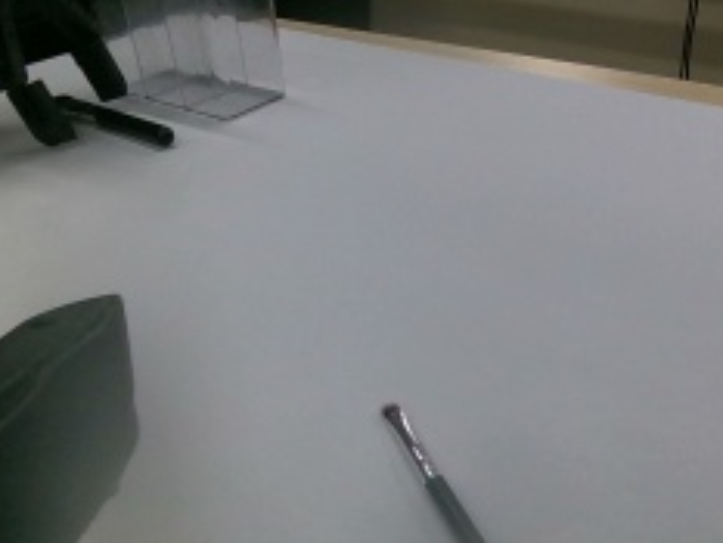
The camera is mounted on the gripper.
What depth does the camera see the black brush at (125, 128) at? ~0.433 metres.
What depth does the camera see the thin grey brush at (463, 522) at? ~0.183 metres.
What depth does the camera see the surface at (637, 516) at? ~0.180 metres.
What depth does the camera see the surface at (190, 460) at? ~0.212 metres.
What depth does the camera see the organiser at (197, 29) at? ~0.422 metres.
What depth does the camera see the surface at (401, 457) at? ~0.206 metres.
